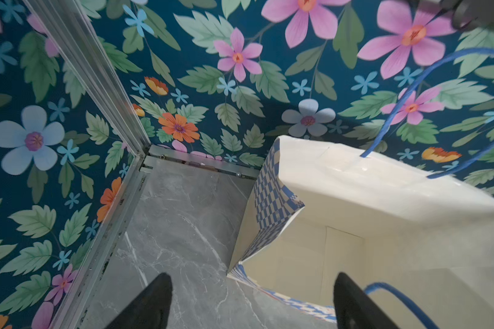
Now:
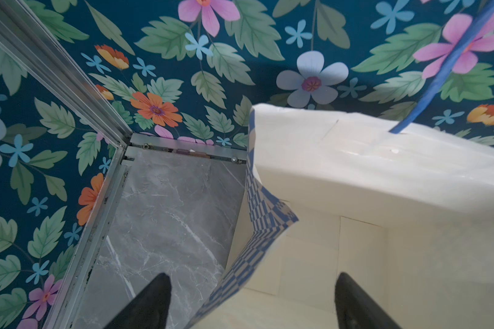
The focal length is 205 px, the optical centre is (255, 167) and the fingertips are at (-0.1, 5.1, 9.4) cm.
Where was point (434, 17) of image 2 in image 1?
[392, 88]
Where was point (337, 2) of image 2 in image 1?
[329, 72]
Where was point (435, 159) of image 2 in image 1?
[389, 176]
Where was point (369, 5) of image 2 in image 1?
[350, 76]
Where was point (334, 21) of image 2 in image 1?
[326, 82]
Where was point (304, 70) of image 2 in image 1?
[303, 110]
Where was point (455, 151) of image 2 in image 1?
[399, 171]
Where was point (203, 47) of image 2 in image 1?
[231, 87]
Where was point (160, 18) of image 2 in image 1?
[203, 66]
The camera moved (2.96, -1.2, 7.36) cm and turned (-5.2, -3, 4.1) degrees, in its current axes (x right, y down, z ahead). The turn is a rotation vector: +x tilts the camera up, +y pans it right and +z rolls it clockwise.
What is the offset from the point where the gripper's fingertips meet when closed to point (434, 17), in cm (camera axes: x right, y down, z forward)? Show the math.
In image 1: (392, 88)
Lens distortion: small
Corrected for the turn = (392, 88) rotated by (5.2, 3, -4.1) degrees = (407, 51)
Disparity in y = 51 - 17 = 34 px
Pixels from centre = 51 - 167 = -116 px
Depth = (focal length × move down - pixels from centre × move ahead) / disparity = (205 × (-1.2) - (-116) × 7.36) / 34 = (-246 - (-853.76)) / 34 = 607.76 / 34 = 17.9 cm
Right of the camera ≈ 15.8 cm
Down from the camera ≈ -12.4 cm
Offset = (right, down, depth) - fingertips = (15.8, -12.4, 17.9) - (-0.1, 5.1, 9.4) = (15.9, -17.5, 8.5) cm
Would the fingertips close on that exact spot? no
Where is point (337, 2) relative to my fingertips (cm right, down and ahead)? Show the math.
In image 1: (329, 72)
Lens distortion: small
Corrected for the turn = (329, 72) rotated by (5.2, 3, -4.1) degrees = (337, 40)
Disparity in y = 40 - 2 = 38 px
Pixels from centre = 40 - 167 = -127 px
Depth = (focal length × move down - pixels from centre × move ahead) / disparity = (205 × (-1.2) - (-127) × 7.36) / 38 = (-246 - (-934.72)) / 38 = 688.72 / 38 = 18.1 cm
Right of the camera ≈ 7.3 cm
Down from the camera ≈ -13.7 cm
Offset = (right, down, depth) - fingertips = (7.3, -13.7, 18.1) - (-0.1, 5.1, 9.4) = (7.4, -18.8, 8.7) cm
Would the fingertips close on that exact spot? no
